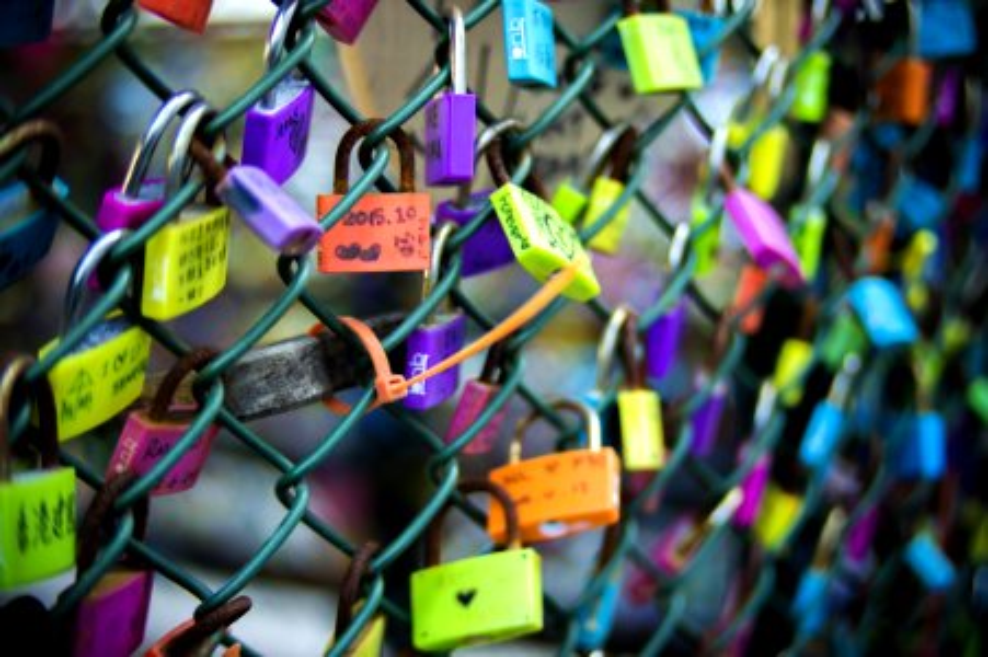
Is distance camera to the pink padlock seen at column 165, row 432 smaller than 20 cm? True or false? false
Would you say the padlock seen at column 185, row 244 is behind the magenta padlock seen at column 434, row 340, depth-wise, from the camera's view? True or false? false
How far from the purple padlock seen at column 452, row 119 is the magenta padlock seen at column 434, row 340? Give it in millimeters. 74 mm or so.
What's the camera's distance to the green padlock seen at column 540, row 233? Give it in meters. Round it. Looks like 0.41 m.
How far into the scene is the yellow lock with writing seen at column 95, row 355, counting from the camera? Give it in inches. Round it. Somewhere near 15 in.
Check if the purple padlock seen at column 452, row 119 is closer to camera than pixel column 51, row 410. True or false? false
